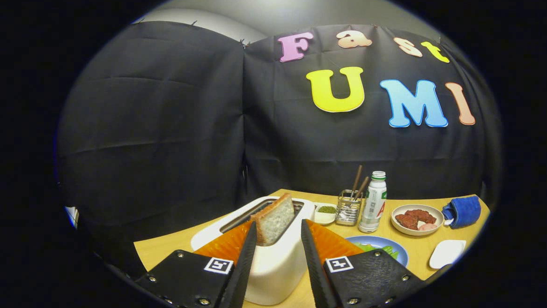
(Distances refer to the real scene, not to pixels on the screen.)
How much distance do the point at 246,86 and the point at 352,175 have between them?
85.4cm

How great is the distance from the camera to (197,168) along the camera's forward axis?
0.69 meters

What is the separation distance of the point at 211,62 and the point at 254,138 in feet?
2.05

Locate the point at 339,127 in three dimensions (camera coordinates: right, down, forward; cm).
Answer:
(31.3, -14.8, 65.8)

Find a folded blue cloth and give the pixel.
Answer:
(463, 211)

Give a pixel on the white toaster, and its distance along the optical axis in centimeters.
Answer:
[276,268], 10.1 centimeters

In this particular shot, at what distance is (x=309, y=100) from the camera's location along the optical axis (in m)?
0.72

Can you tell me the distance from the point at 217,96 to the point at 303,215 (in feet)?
2.65

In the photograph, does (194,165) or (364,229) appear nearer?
(364,229)

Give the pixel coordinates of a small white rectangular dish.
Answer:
[447, 253]

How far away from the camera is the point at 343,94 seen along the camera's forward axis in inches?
25.21

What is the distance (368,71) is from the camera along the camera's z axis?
1.814 feet

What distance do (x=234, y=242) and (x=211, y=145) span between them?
28.84 inches

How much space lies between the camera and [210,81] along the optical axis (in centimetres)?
69.5

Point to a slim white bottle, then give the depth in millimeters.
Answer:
(373, 203), 304 millimeters

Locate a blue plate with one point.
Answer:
(378,242)

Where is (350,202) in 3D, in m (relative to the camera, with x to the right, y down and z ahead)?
(0.221, 0.160, 0.376)

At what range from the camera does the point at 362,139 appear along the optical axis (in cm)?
60.9

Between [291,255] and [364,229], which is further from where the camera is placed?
[364,229]

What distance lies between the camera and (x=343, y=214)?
386 mm

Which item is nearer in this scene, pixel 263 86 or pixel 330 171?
pixel 330 171

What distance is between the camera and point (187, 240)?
13.03 inches
